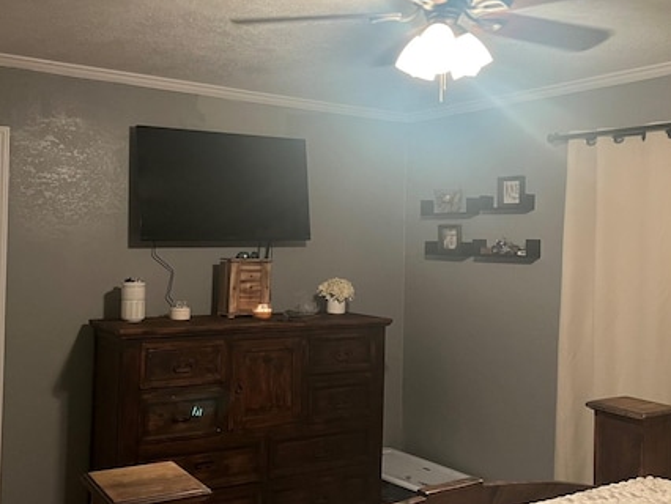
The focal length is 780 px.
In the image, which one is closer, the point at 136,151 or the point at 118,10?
the point at 118,10

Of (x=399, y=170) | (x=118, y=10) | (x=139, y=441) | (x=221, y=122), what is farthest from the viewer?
(x=399, y=170)

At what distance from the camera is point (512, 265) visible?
174 inches

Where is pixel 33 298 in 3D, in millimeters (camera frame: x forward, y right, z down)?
(3813, -1487, 229)

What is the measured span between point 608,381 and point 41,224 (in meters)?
2.89

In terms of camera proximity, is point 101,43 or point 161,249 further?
point 161,249

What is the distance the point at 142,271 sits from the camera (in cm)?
412

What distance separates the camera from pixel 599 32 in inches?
120

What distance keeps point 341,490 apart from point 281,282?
121 cm

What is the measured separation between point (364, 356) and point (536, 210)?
124 centimetres

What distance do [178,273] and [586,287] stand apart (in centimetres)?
214

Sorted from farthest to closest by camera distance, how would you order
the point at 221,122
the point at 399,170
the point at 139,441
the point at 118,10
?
the point at 399,170 → the point at 221,122 → the point at 139,441 → the point at 118,10

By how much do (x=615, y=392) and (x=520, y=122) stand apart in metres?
1.55

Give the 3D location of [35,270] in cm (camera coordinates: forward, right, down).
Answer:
(381, -148, 9)

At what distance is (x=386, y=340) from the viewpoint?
5150 mm

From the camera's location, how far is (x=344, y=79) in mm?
4007

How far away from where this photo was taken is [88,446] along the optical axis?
13.1 ft

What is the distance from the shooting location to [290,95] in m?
4.45

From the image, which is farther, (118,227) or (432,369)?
(432,369)

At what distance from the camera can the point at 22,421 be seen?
383 cm

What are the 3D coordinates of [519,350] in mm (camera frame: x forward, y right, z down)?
(4385, 1019, 546)

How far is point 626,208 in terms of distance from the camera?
12.4 feet

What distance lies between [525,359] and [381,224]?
1.28 metres
